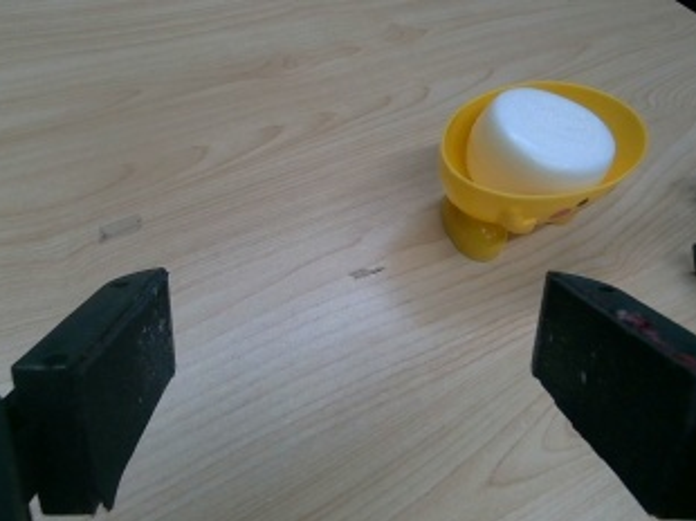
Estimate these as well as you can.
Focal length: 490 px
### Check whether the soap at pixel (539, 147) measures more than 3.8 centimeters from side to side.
yes

